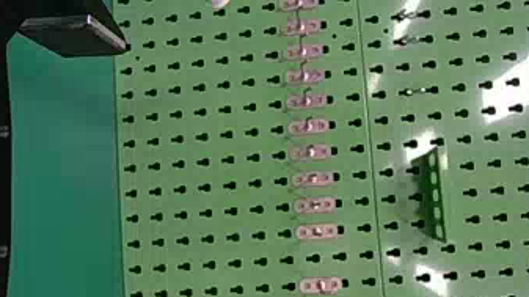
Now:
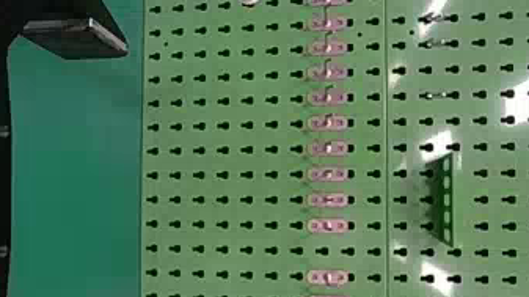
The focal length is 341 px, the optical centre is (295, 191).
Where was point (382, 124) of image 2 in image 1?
[364, 124]
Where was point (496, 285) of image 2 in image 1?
[493, 278]
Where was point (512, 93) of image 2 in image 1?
[490, 84]
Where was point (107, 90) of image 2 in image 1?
[77, 108]
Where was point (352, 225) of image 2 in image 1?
[341, 229]
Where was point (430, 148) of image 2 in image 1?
[414, 145]
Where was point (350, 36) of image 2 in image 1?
[325, 39]
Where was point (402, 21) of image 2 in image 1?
[375, 20]
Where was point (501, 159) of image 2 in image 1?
[486, 150]
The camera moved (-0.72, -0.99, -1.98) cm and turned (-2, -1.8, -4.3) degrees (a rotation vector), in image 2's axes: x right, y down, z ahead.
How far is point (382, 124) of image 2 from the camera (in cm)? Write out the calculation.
Same point in image 1: (364, 124)
Lens distortion: small
Corrected for the turn = (364, 124) rotated by (2, 1.8, 4.3) degrees = (381, 117)
Shift in y = 117 − 124 = -7 px, too small to triangulate
Depth ≈ 65.6 cm
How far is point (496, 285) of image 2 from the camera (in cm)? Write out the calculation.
Same point in image 1: (493, 278)
Lens distortion: small
Corrected for the turn = (493, 278) rotated by (2, 1.8, 4.3) degrees = (499, 282)
Shift in x = 499 − 496 = 3 px, too small to triangulate
Depth ≈ 63.1 cm
